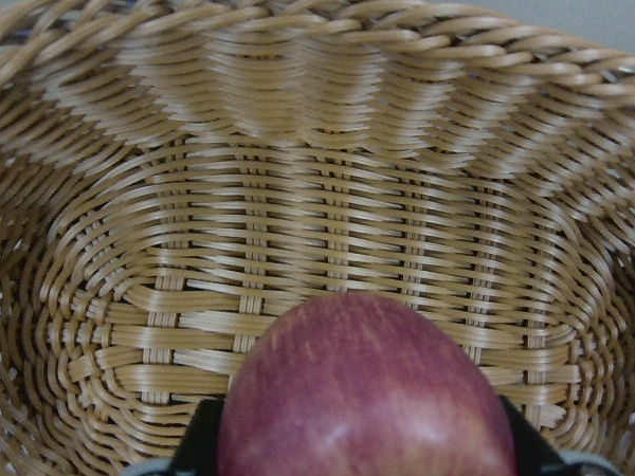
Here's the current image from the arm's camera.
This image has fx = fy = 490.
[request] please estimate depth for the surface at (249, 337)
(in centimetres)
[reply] It's 19.9 cm away.
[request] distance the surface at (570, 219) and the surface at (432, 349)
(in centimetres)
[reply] Looks like 12.5 cm.
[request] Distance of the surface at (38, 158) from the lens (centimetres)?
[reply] Maybe 16.8 cm.
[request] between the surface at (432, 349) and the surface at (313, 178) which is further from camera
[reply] Farther: the surface at (313, 178)
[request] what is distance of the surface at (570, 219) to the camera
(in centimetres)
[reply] Somewhere near 21.8 cm.
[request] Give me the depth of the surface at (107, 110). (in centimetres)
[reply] Depth: 16.4 cm.
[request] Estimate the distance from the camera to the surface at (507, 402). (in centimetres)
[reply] 14.2 cm, roughly.
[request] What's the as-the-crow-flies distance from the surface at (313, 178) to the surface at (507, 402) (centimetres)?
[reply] roughly 10.8 cm
